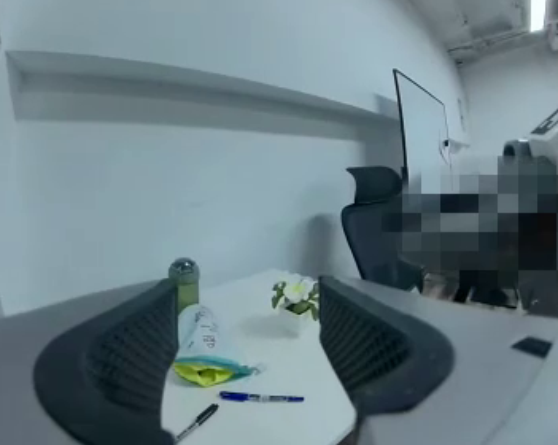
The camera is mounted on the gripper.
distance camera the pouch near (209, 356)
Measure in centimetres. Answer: About 42.6 centimetres.
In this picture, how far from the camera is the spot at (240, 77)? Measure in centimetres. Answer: About 71.3 centimetres.
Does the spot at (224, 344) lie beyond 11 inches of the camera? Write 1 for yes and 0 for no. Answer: 1
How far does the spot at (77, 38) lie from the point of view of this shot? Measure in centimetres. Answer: About 37.4 centimetres.
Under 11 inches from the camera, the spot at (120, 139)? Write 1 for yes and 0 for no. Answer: 0
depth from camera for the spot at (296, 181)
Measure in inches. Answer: About 45.0 inches.
